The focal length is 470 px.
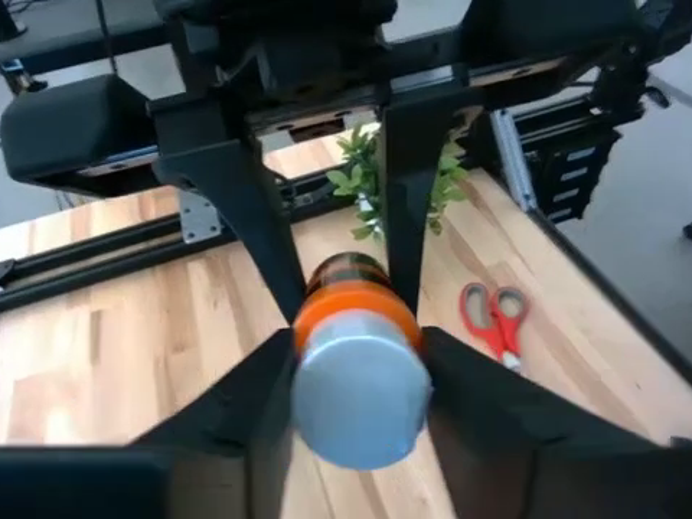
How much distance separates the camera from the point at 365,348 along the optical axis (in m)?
0.085

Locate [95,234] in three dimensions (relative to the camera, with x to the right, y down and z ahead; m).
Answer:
(-0.369, -0.037, 0.664)

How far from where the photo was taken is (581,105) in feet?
2.513

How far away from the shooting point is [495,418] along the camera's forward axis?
70mm

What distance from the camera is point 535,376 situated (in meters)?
0.486

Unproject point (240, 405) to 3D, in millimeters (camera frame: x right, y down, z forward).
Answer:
(-16, 21, 67)

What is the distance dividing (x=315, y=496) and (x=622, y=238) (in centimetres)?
164.8

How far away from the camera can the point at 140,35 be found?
2.835ft

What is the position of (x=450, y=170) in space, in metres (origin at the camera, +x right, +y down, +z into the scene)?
(0.117, -0.100, 0.536)

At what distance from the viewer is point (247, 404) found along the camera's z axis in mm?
67

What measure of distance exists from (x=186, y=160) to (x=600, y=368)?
48.7cm

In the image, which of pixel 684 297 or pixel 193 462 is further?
pixel 684 297

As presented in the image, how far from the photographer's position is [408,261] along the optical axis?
5.93 inches

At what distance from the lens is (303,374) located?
0.086m

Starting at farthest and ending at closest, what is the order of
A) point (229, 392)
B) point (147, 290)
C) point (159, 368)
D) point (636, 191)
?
point (636, 191), point (147, 290), point (159, 368), point (229, 392)

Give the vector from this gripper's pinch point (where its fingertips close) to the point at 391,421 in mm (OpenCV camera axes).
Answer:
(5, 10, -22)

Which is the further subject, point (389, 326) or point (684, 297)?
point (684, 297)

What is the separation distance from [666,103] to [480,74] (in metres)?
0.768

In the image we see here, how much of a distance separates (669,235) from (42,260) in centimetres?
189.0

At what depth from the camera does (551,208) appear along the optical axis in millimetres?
828

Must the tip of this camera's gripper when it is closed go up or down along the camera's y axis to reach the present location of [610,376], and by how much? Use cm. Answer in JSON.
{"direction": "down", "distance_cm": 9.8}

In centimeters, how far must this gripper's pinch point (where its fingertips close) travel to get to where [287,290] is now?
4.9

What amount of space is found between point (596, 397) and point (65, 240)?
70.5 cm

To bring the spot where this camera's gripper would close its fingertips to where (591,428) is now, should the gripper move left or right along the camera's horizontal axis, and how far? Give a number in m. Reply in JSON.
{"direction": "right", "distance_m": 0.029}

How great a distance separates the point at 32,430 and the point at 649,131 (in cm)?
241.3

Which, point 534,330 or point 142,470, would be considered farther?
point 534,330

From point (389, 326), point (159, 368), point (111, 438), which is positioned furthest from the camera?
point (159, 368)
